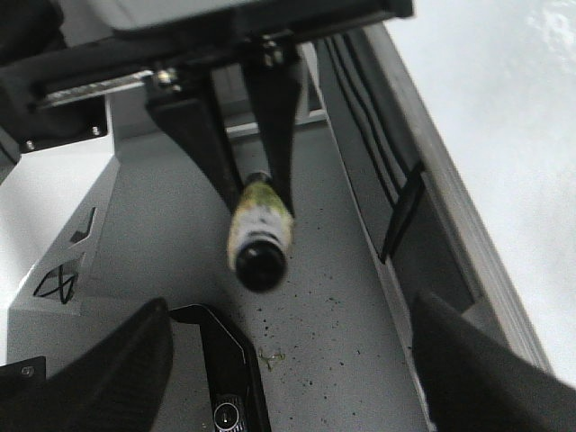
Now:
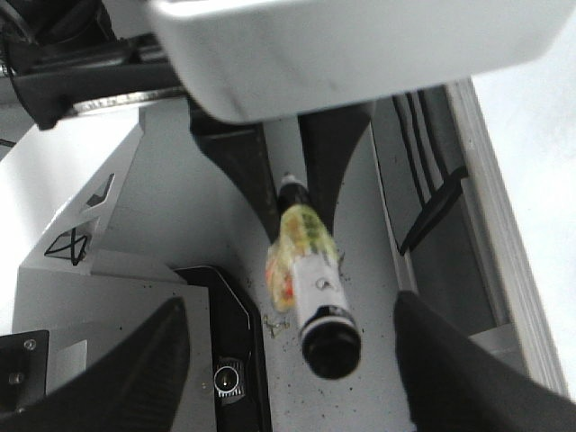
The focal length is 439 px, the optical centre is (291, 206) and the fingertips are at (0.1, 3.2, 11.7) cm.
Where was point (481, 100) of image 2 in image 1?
[419, 87]
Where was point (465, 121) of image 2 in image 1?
[409, 109]
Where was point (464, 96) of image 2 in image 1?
[405, 88]
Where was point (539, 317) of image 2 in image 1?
[505, 282]
